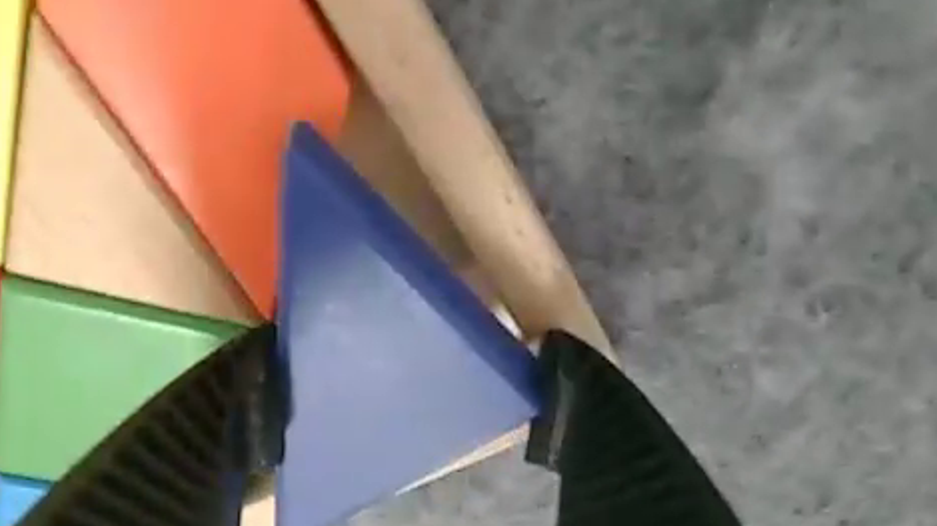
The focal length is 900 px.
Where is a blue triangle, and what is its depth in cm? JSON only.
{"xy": [368, 339], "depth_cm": 10.9}
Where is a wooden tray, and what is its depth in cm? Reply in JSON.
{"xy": [416, 77], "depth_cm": 10.2}
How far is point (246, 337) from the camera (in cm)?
11.3
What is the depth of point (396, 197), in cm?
11.8
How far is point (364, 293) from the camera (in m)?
0.11
